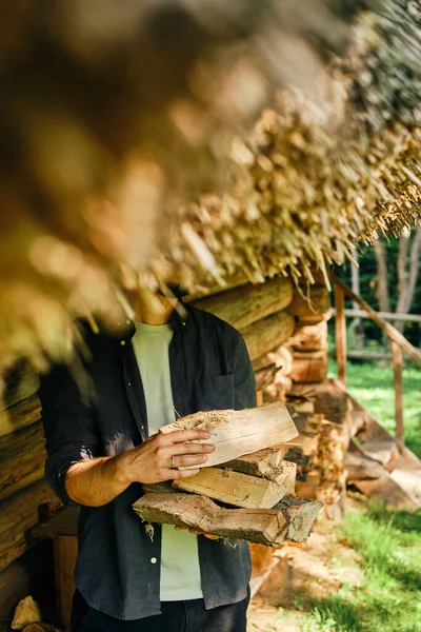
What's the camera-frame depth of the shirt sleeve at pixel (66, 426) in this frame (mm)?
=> ~1963 millimeters
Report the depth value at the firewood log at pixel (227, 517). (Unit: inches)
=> ~70.8 inches
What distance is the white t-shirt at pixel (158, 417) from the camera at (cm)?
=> ~206.8 centimeters
